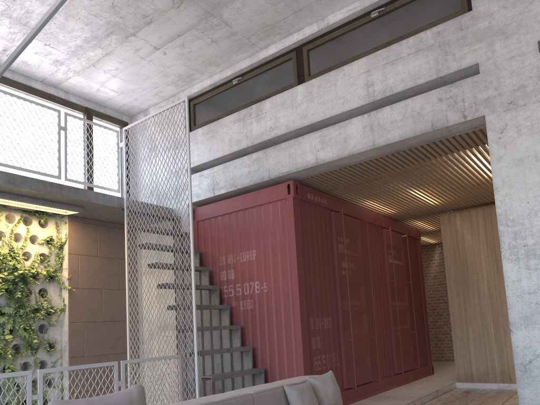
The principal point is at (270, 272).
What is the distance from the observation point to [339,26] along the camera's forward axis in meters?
5.83

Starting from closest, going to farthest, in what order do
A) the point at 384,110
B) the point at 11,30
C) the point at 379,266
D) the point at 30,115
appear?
1. the point at 384,110
2. the point at 11,30
3. the point at 30,115
4. the point at 379,266

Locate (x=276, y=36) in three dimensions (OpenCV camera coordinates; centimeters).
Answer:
(9, -315, 618)

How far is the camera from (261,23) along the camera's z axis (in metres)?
5.91

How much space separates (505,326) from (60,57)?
8.09 m

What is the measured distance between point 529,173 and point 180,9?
14.3 feet

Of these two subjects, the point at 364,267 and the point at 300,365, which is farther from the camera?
the point at 364,267

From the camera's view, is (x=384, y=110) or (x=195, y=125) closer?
(x=384, y=110)

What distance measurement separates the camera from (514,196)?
4.41m

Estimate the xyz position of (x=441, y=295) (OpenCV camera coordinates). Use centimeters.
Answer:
(464, 62, 1250)

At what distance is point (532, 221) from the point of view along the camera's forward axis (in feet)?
14.2

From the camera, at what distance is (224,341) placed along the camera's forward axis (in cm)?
657

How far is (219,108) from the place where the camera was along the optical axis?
23.1 feet

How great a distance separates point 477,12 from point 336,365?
179 inches

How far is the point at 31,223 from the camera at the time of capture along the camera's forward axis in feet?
21.6

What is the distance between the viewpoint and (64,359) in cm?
667

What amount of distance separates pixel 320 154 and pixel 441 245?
7942 mm

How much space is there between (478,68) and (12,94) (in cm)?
532

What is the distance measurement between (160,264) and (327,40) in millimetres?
3607

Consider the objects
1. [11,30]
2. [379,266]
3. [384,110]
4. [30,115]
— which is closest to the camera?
[384,110]

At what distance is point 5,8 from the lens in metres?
5.38

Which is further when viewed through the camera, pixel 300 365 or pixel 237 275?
pixel 237 275

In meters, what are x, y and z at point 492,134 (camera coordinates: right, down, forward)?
(2.20, -1.36, 4.57)
